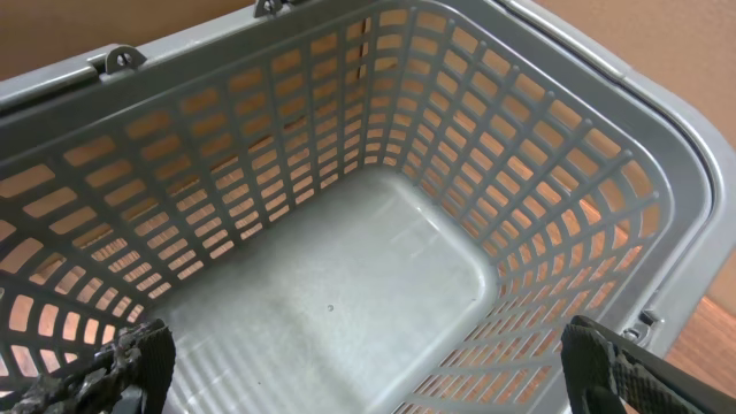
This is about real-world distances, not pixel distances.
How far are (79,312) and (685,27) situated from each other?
1.952ft

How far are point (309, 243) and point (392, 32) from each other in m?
0.241

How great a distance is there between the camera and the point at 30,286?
0.838 ft

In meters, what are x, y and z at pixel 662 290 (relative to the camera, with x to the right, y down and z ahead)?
(0.140, 0.039, 0.176)

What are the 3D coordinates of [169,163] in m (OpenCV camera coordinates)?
(-0.156, -0.034, 0.290)

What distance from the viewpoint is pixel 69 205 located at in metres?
0.252

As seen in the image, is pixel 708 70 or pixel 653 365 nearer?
pixel 653 365

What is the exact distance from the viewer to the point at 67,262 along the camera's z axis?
0.905 feet

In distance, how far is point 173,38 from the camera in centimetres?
24.1

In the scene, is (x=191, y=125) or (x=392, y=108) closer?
(x=191, y=125)

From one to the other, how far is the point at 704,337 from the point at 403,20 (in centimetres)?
52.5

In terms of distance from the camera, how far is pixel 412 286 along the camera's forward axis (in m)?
0.424

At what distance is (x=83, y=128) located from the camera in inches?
9.01

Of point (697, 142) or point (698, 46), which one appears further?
point (698, 46)

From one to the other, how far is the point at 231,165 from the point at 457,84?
0.216 meters

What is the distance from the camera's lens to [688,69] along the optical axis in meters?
0.367

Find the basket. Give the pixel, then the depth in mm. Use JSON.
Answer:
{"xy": [650, 173], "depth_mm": 242}

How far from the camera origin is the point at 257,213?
418 mm
